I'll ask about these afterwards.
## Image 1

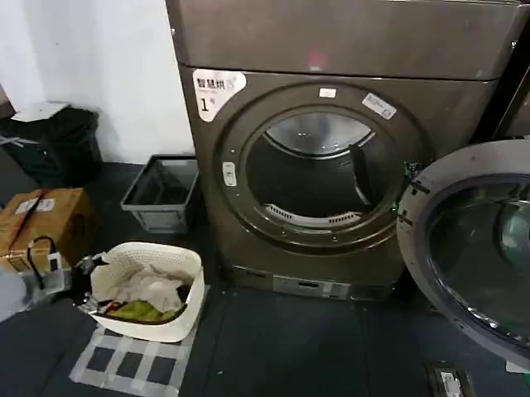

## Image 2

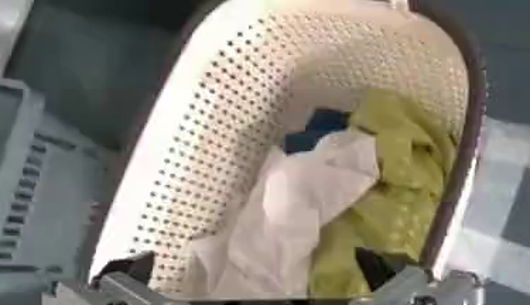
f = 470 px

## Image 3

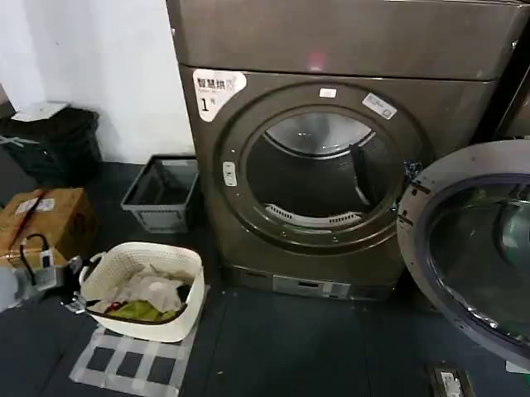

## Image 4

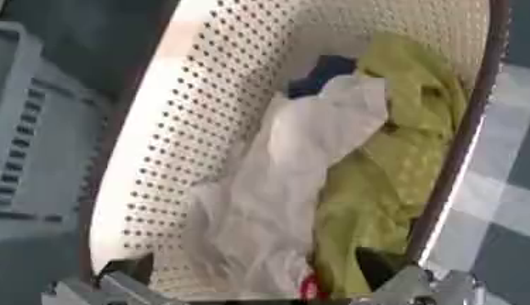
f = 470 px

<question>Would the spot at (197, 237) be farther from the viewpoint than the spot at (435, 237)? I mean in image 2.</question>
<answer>yes</answer>
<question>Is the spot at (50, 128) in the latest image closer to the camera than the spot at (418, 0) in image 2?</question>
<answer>no</answer>
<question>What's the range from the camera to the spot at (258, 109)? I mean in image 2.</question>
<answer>about 54.2 centimeters</answer>
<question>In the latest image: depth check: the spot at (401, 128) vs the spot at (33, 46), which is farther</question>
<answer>the spot at (33, 46)</answer>
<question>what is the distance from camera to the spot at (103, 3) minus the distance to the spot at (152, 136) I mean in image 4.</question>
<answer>about 37.9 centimeters</answer>
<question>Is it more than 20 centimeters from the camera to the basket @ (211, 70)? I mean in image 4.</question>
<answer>yes</answer>
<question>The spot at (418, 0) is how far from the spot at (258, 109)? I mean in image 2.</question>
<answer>about 24.7 centimeters</answer>
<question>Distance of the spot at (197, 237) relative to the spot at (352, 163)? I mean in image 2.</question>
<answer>about 20.9 centimeters</answer>
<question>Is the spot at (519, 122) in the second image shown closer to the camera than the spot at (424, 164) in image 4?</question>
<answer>no</answer>
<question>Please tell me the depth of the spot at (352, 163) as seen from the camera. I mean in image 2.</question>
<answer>about 43.7 centimeters</answer>
